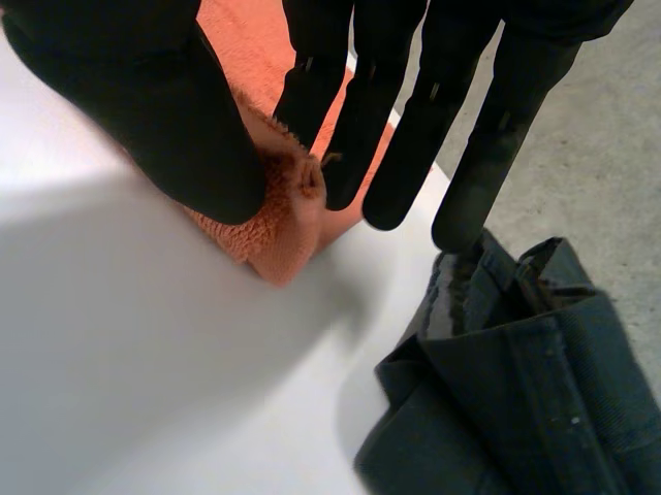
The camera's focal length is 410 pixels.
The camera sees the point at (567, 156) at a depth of 43.9 cm.
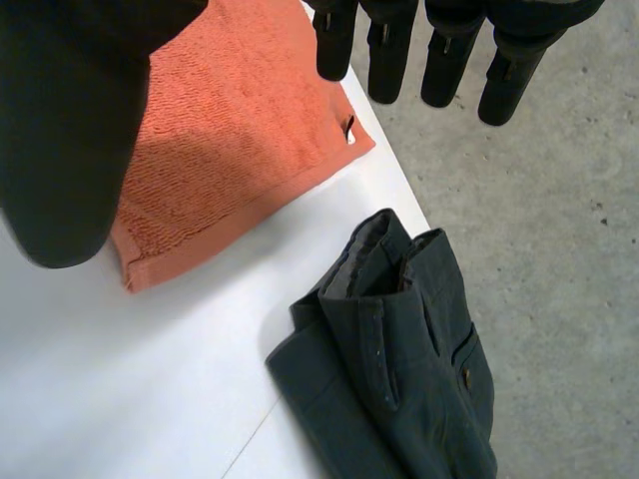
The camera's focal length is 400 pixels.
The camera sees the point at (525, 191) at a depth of 51.1 cm.
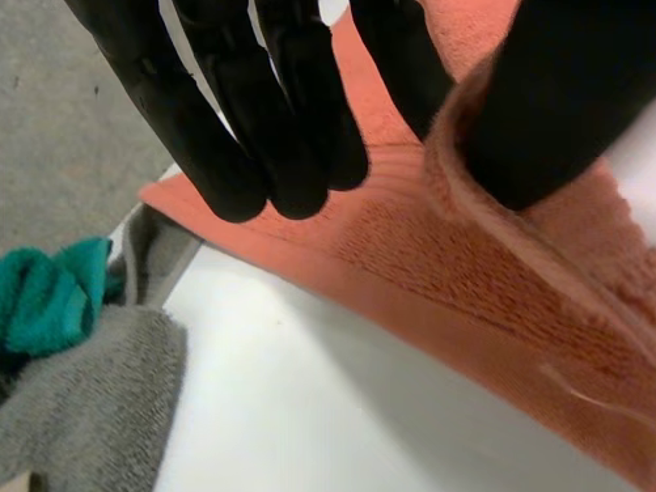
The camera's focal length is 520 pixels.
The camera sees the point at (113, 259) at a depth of 35.7 cm.
